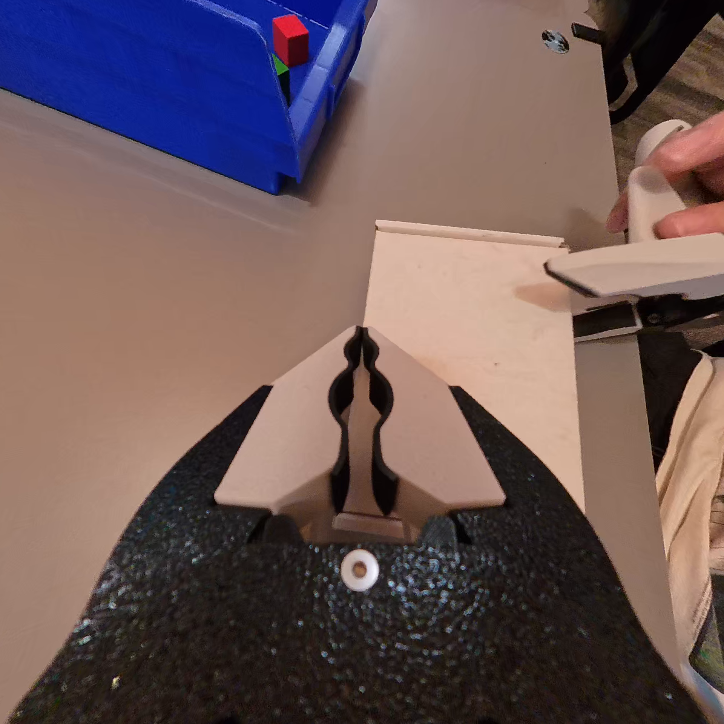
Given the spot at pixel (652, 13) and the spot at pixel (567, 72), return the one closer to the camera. the spot at pixel (567, 72)
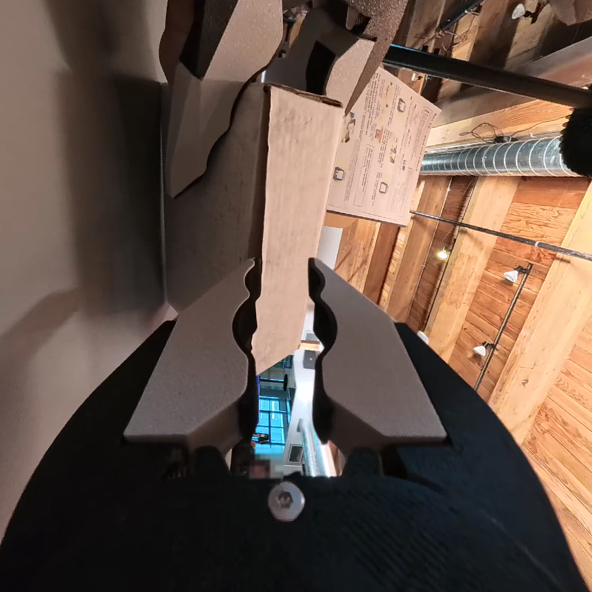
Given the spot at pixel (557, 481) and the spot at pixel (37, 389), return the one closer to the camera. the spot at pixel (37, 389)
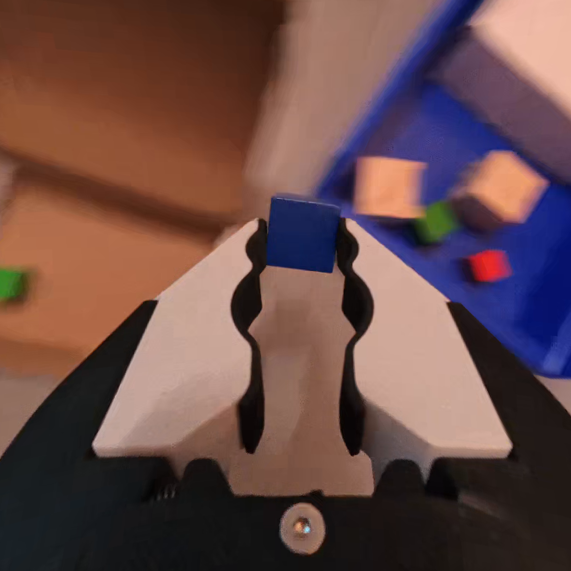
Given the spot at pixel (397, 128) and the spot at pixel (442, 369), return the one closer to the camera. the spot at pixel (442, 369)
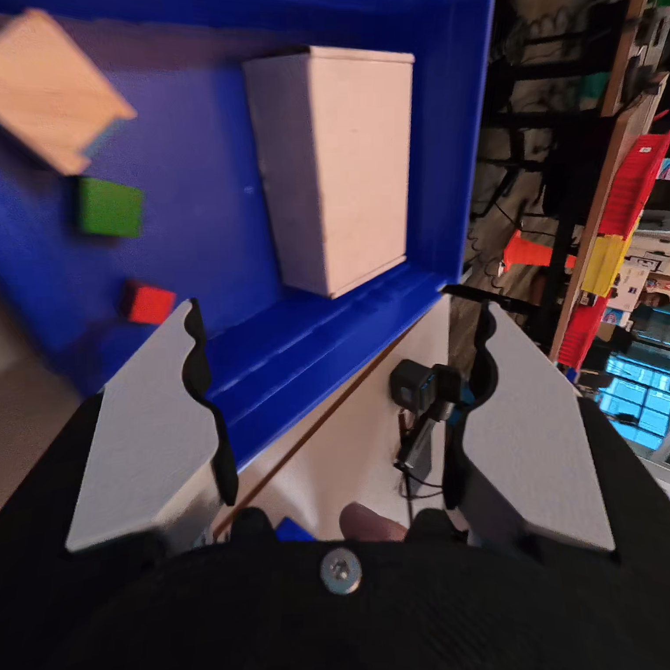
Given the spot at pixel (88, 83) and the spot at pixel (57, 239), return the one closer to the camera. the spot at pixel (88, 83)
